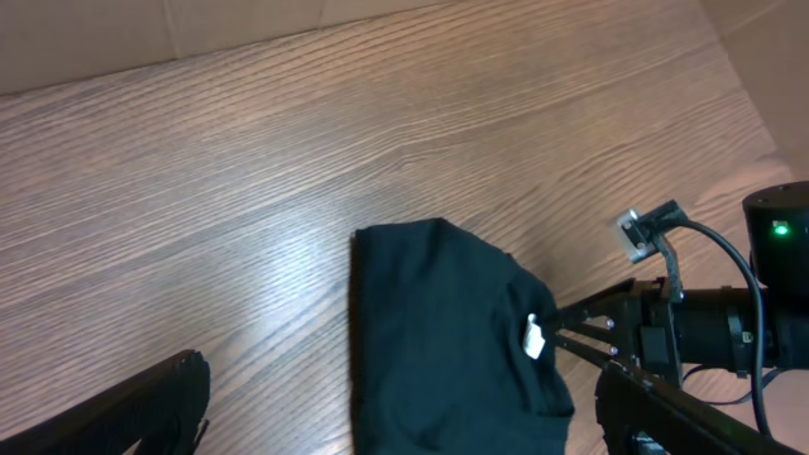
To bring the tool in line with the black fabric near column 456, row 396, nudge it right.
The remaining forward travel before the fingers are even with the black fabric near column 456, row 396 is 199 millimeters.
